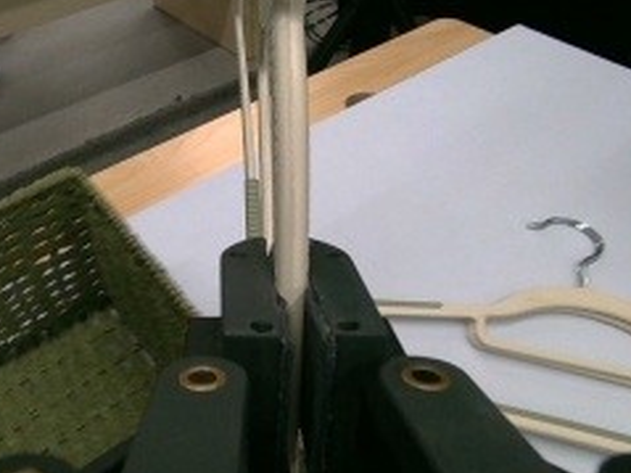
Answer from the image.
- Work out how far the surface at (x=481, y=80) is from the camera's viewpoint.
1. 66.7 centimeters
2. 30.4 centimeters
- 1
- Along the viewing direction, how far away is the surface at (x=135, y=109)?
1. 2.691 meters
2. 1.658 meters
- 2
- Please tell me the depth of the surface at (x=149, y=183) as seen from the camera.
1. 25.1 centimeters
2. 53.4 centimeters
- 2
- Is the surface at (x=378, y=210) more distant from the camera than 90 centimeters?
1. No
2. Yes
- 1
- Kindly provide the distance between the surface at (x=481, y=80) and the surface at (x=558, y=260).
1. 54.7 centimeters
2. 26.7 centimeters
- 2
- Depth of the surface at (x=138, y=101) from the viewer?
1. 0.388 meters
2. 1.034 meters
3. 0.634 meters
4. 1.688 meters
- 4
